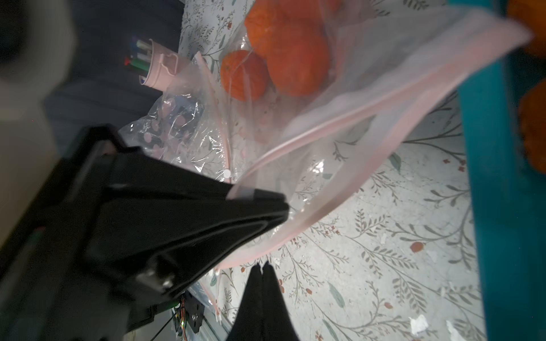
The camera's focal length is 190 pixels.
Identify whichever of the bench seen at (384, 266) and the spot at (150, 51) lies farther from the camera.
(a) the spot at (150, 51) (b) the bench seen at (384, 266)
a
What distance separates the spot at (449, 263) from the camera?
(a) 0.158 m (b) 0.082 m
a
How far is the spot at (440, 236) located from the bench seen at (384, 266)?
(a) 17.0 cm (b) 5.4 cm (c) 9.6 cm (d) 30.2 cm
b
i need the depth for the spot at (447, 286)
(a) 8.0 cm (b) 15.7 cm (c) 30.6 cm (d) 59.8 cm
b
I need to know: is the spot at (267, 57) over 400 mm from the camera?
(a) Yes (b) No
b
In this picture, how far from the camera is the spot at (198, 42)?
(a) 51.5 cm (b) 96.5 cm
a
